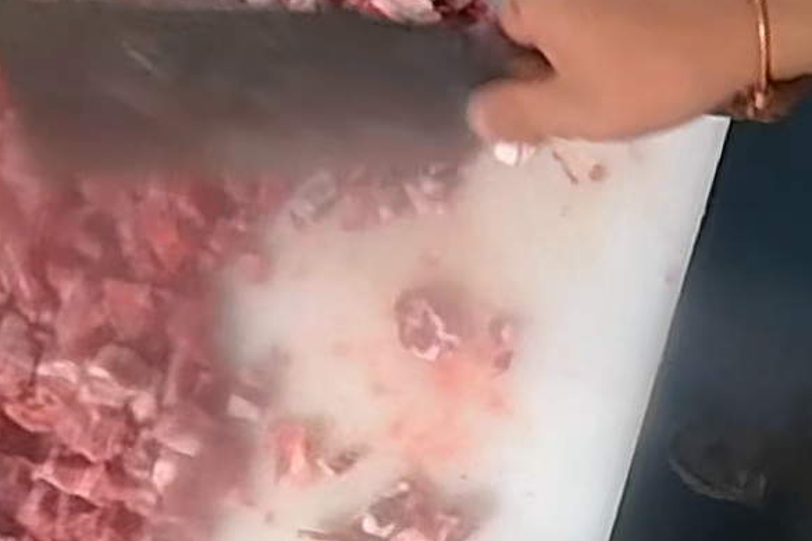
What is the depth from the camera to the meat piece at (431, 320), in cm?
61.4
